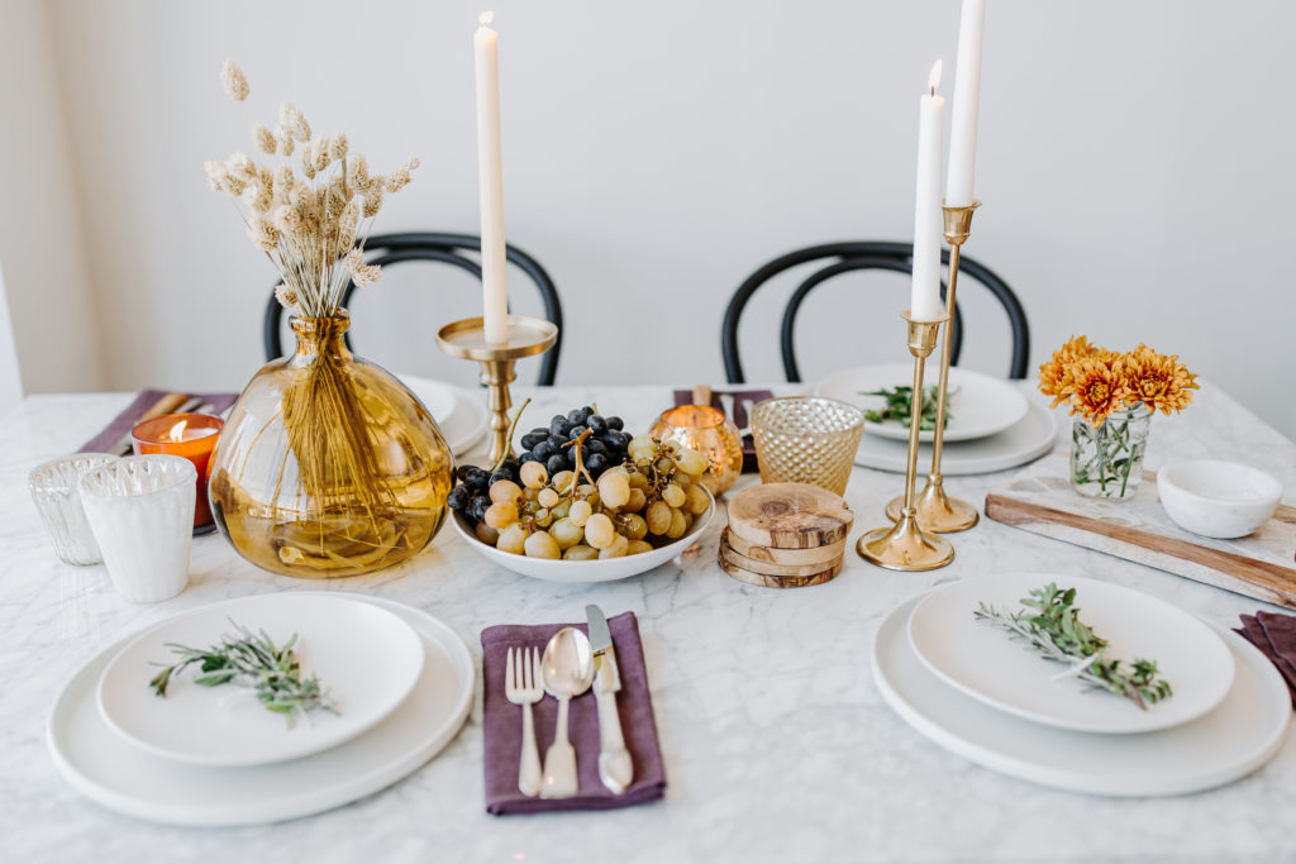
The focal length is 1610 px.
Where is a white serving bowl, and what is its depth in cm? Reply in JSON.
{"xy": [586, 566], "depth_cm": 129.5}
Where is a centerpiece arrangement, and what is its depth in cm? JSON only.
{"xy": [319, 399], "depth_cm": 132.4}
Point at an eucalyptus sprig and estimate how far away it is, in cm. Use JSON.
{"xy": [1077, 645], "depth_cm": 118.3}
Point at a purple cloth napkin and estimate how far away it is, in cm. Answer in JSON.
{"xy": [579, 722], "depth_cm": 115.0}
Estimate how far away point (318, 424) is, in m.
1.32
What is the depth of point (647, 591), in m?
1.34
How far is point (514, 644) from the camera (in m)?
1.24
